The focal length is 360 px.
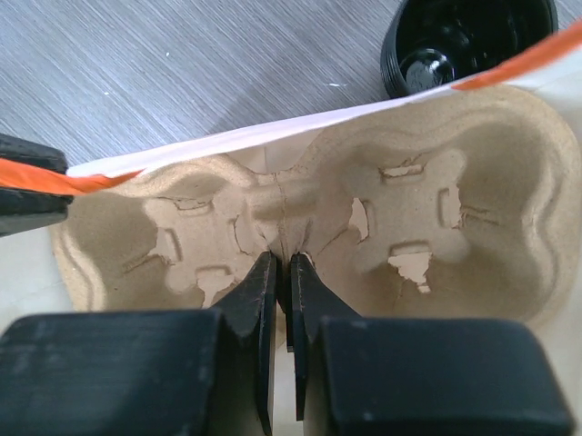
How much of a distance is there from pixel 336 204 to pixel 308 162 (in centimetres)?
2.9

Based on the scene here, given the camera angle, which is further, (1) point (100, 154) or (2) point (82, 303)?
(1) point (100, 154)

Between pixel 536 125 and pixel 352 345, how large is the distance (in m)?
0.137

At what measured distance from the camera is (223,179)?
0.157 meters

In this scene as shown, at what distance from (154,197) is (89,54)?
26.1cm

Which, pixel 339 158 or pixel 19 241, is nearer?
pixel 339 158

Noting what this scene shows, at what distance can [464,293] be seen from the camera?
17.1 centimetres

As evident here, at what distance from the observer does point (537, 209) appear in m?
0.142

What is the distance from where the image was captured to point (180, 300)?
0.605ft

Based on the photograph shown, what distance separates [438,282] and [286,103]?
8.83 inches

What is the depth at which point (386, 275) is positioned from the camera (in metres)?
0.179

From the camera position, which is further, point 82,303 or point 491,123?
point 82,303

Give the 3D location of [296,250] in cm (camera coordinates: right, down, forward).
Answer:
(0.1, 1.3, 13.8)

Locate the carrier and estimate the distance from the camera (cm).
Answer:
[455,209], 16.8 cm

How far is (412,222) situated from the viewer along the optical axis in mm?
173

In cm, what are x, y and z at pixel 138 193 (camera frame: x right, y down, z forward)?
(-7.2, -1.1, 16.6)

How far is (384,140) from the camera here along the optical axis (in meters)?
0.135

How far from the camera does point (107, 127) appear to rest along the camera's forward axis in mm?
353
